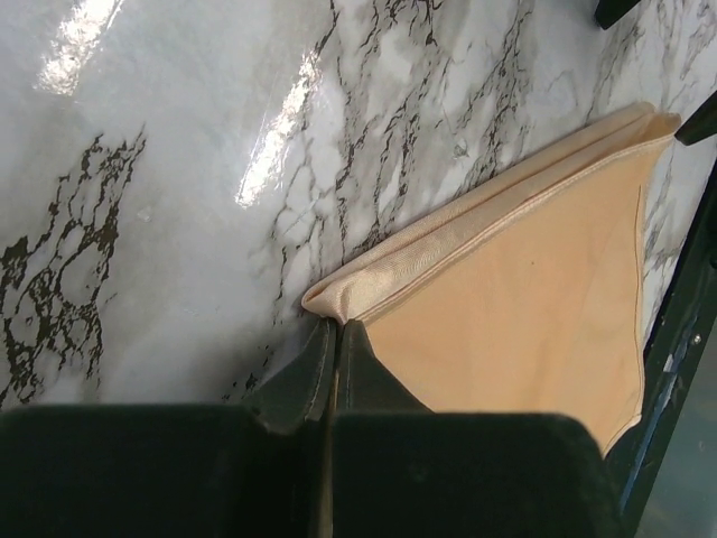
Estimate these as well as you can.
> Which has the larger depth value, the spot at column 492, row 406 or the spot at column 681, row 98?
The spot at column 681, row 98.
> Which has the larger depth value, the spot at column 640, row 461 or the spot at column 626, row 402?
The spot at column 640, row 461.
> Which has the larger depth value, the spot at column 356, row 101 or the spot at column 480, row 130?
The spot at column 480, row 130.
> Depth reading at the spot at column 232, row 263? (Unit: metres)
0.13 m.
> Between the spot at column 626, row 402 and the spot at column 681, row 98, how far is it? (Unit: metres)
0.22 m.
